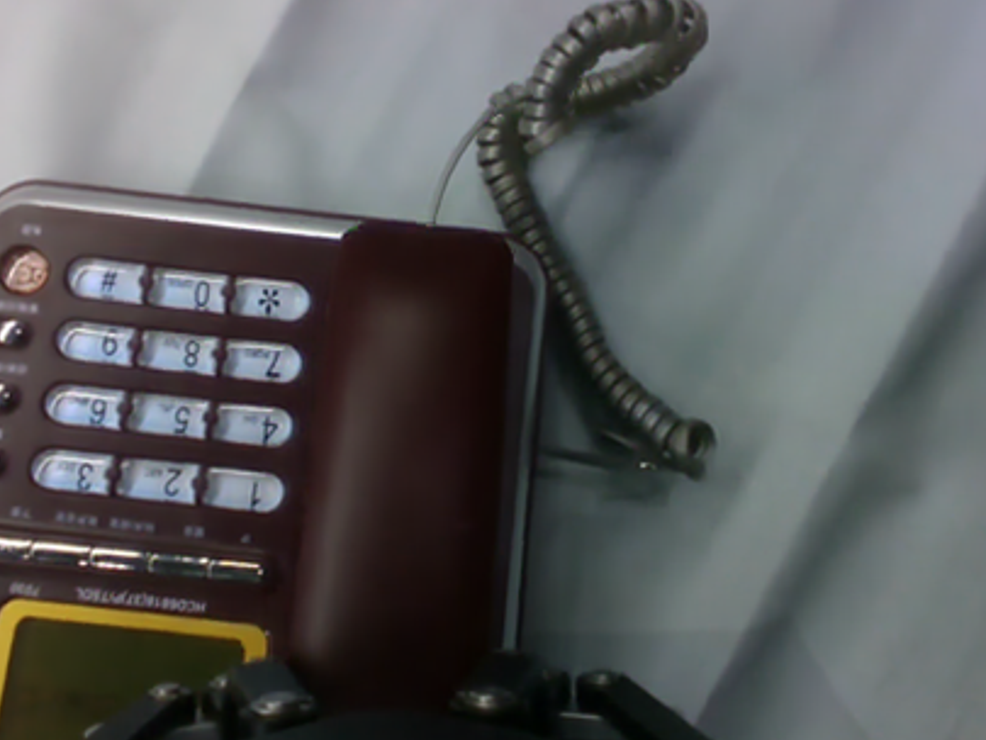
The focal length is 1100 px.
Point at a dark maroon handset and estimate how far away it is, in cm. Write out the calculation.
Pixel: (393, 631)
Edge pixels: (310, 461), (501, 480)
Size in pixels = √((501 - 310)² + (480 - 461)²) = 192 px
Actual size ≈ 5.0 cm
Distance = focal length · actual size / size in pixels = 1100 · 5.0 / 192 = 28.6 cm
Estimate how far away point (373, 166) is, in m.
0.342
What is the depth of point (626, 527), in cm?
33.9
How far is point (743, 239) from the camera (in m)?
0.342
